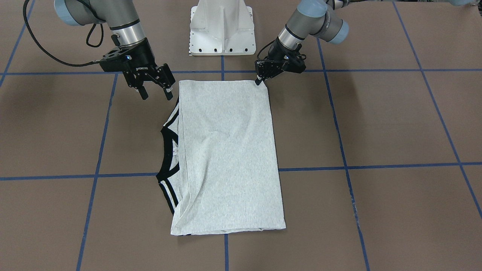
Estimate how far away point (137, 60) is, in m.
0.664
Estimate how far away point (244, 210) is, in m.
0.768
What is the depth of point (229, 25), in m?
0.993
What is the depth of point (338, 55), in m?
1.066
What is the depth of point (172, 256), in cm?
72.5
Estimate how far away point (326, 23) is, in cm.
76.9
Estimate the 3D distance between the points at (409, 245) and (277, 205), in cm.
40.0
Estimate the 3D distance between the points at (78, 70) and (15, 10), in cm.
42.9
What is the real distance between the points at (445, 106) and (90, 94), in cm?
131.0
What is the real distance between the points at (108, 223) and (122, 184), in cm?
11.7
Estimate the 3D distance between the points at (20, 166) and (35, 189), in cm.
10.0
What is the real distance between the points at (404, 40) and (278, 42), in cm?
66.8
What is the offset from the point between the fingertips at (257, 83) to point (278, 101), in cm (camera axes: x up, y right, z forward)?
-6.6, 7.8, -0.2
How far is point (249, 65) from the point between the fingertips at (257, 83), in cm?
10.3
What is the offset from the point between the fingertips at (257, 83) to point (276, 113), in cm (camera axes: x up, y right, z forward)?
-11.1, 6.7, -2.6
